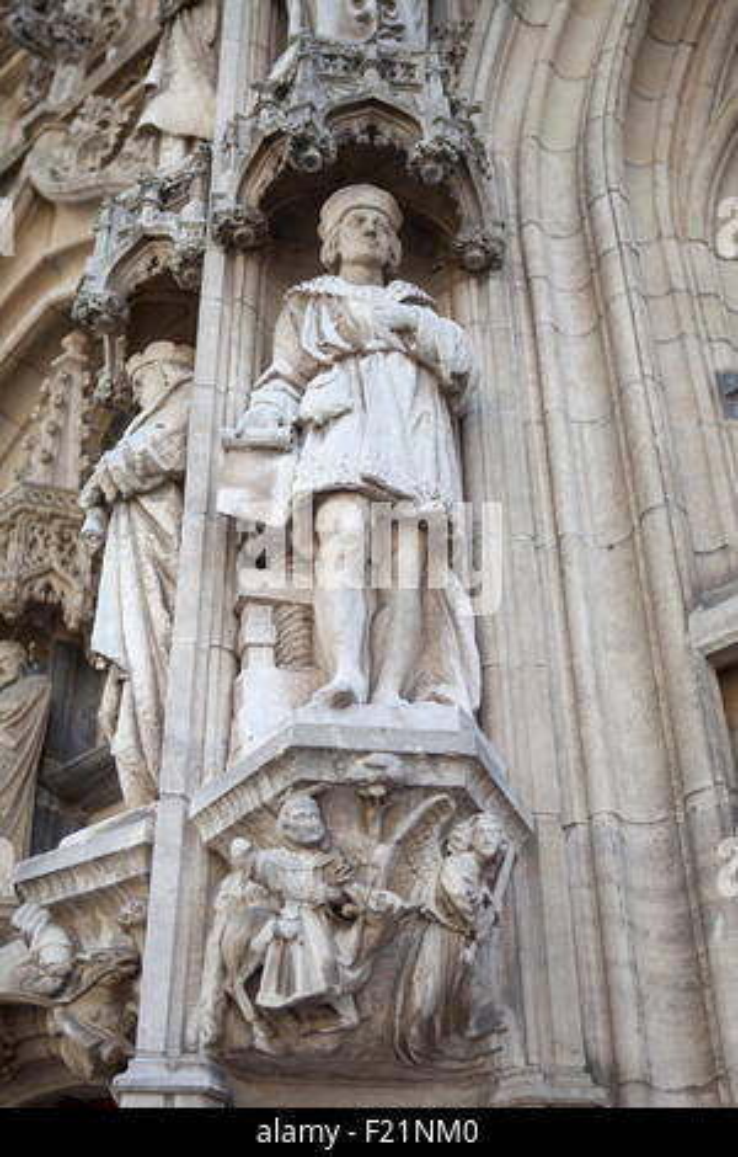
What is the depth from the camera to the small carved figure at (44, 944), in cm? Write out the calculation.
Edge pixels: (40, 906), (49, 997)
Physical size parallel to the image plane ≈ 33.9 cm
Size in the image = √((49 - 40)² + (997 - 906)²) = 91 px
Focal length ≈ 1220 px
Depth = focal length × physical size / size in the image = 1220 × 33.9 / 91 = 454.5 cm
